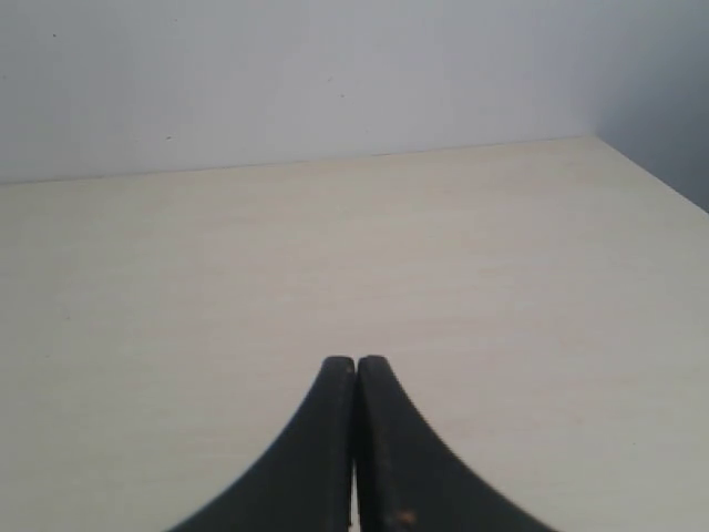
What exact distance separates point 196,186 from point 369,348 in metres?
0.34

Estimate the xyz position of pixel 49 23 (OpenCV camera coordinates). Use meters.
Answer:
(-0.319, -0.232, 0.578)

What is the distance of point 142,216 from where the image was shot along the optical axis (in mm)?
585

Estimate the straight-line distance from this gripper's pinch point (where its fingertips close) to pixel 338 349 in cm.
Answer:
29.1

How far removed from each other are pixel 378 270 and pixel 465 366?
13.4 centimetres

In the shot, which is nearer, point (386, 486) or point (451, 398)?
point (386, 486)

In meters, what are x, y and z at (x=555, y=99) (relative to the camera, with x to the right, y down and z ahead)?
(0.259, -0.186, 0.703)

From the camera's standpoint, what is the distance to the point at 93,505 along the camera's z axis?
0.989ft

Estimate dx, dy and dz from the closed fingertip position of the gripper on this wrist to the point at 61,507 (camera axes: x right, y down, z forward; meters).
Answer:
(-0.160, 0.109, 0.179)

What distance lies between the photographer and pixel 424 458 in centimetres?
7.8

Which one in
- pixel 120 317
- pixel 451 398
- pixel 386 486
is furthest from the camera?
pixel 120 317

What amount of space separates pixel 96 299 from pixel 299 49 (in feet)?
1.15

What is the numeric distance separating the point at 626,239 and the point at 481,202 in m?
0.15

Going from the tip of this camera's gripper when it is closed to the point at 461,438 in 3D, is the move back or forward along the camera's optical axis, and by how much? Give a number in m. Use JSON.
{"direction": "forward", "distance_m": 0.218}

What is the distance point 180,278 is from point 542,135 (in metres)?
0.51

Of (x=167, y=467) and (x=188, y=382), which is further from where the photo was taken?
(x=188, y=382)

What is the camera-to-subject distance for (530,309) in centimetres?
44.2

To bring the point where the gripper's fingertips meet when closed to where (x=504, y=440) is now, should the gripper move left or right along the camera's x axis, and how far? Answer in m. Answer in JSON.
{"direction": "right", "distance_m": 0.091}

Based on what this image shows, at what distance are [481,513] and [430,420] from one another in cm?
29.9

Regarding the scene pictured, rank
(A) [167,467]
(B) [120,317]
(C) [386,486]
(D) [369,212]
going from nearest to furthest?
1. (C) [386,486]
2. (A) [167,467]
3. (B) [120,317]
4. (D) [369,212]

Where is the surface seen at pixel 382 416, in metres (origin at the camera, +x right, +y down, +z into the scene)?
(0.005, 0.028, 0.090)

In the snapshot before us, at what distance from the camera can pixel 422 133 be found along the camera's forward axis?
70.9 cm

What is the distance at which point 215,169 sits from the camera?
27.10 inches

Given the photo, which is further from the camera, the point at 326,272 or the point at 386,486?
the point at 326,272

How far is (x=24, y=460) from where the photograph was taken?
324 mm

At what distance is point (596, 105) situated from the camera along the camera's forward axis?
0.72 m

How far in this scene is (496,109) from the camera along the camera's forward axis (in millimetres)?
702
